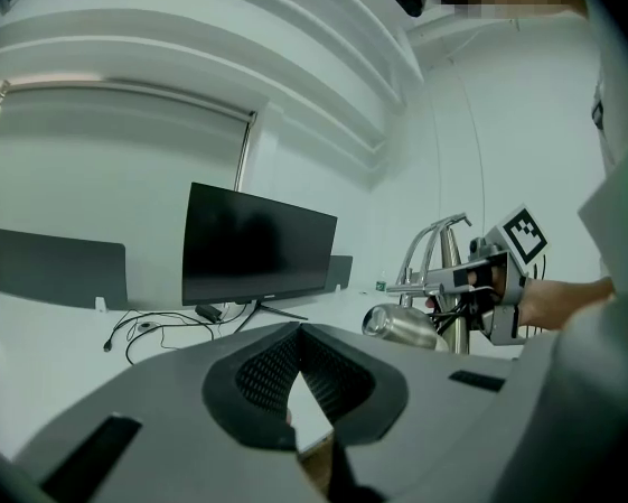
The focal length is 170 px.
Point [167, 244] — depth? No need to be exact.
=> 620mm.
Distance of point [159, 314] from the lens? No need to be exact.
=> It's about 447mm away.
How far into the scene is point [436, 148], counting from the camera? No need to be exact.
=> 992mm or so.
